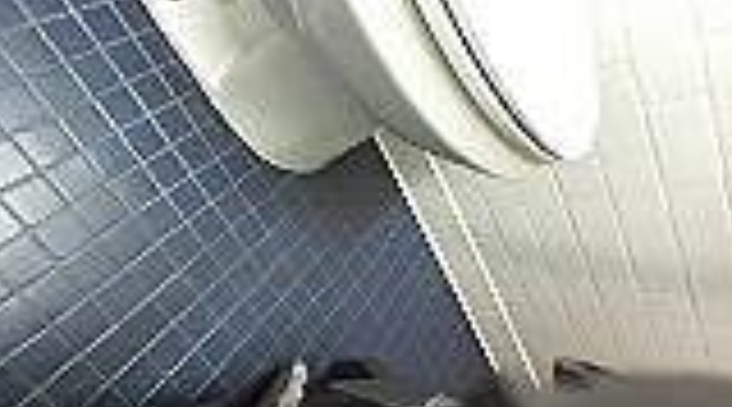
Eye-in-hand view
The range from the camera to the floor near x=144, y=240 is 23 inches.
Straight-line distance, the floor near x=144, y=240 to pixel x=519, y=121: 20 inches.
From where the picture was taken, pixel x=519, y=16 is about 16 inches away.
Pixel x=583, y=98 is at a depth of 21 inches.
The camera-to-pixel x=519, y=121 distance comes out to 16 inches.
